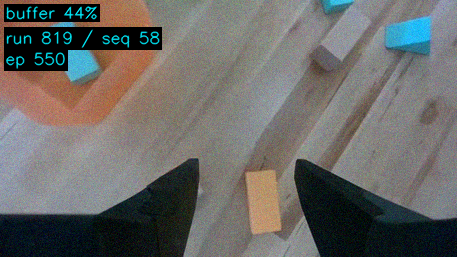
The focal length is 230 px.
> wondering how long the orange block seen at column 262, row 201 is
Estimated 6 centimeters.
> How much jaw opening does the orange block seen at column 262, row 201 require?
It measures about 3 centimeters.
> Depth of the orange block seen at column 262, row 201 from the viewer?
Around 23 centimeters.
